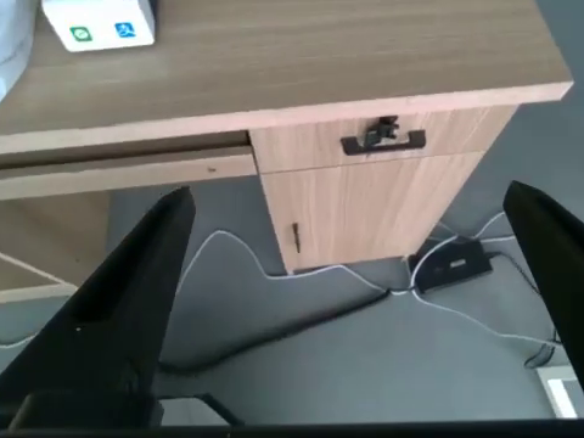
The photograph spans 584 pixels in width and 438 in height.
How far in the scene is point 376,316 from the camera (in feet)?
3.42

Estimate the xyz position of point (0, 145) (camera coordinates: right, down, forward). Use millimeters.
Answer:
(-293, -74, 413)

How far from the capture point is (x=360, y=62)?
410mm

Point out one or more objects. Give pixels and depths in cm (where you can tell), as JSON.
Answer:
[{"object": "power adapter", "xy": [451, 262], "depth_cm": 106.9}, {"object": "scanner", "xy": [99, 24], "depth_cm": 39.7}, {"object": "black handle", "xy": [385, 146]}]

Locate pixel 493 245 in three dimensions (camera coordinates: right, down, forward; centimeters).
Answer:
(57.8, 7.5, 109.9)

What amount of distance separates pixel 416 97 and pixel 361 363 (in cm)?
79.2

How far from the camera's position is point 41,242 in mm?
892

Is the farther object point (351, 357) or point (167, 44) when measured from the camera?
point (351, 357)

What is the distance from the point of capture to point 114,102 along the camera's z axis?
40.0 cm

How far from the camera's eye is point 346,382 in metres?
0.99

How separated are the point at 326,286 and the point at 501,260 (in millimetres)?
507

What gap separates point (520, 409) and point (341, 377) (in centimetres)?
46.6

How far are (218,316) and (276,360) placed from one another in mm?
188

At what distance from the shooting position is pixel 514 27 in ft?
1.40

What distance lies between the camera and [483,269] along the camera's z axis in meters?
1.06

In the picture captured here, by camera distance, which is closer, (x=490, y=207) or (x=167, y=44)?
(x=167, y=44)

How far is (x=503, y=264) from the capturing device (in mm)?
1086
